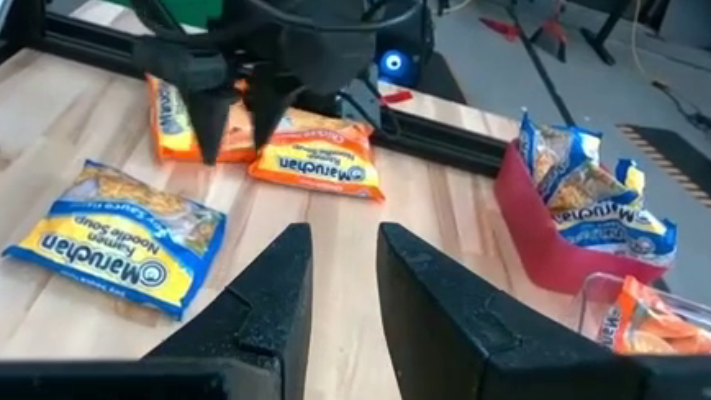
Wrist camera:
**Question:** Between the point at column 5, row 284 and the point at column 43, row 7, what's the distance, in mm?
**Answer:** 369 millimetres.

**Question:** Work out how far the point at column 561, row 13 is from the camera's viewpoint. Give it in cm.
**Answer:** 448.7 centimetres.

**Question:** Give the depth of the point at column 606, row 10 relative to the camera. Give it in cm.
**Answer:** 438.1 centimetres.

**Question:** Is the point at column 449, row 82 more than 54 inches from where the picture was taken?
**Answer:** Yep.

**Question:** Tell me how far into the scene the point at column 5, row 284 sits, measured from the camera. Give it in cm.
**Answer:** 36.6 centimetres.

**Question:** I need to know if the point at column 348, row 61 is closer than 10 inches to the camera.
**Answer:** Nope.

